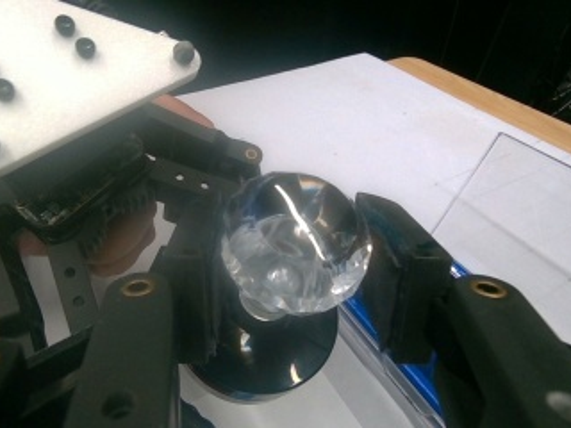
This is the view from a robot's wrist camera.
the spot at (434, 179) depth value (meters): 0.357
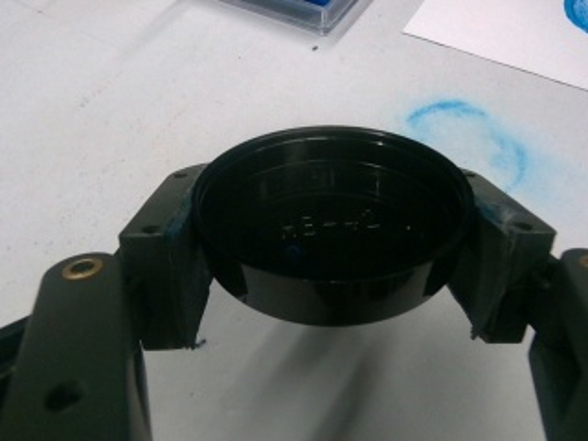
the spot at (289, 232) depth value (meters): 0.092
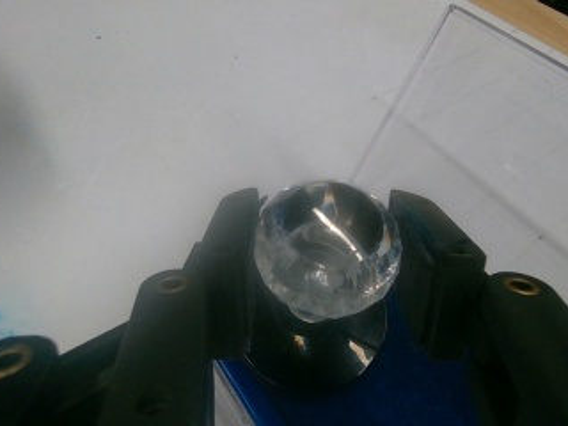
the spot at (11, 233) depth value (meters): 0.174
